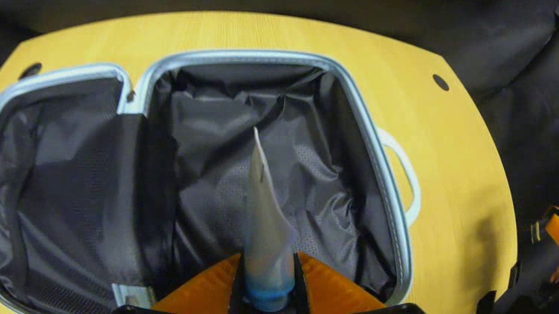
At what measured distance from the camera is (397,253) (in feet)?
0.584

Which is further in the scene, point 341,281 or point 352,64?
point 352,64

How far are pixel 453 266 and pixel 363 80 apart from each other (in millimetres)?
380

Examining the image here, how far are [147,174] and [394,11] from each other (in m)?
0.543

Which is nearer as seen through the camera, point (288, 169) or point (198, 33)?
point (288, 169)

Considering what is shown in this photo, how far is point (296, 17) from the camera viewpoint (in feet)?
1.277

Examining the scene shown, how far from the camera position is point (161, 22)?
12.19 inches

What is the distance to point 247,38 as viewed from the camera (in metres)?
0.339

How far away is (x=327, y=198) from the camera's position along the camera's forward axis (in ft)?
0.802

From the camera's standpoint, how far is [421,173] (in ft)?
1.011

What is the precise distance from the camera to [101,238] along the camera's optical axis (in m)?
0.139

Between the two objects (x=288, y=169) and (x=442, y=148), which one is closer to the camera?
(x=288, y=169)

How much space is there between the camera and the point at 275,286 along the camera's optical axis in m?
0.106

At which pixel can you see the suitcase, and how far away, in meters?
(371,131), 0.222 meters

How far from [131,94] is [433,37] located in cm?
66.0

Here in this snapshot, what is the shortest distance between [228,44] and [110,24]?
0.816ft

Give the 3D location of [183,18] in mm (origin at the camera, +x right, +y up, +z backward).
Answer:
(-169, 280, -325)

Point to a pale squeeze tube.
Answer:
(265,220)

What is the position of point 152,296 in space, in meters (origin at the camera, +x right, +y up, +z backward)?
(-0.088, -0.111, -0.119)
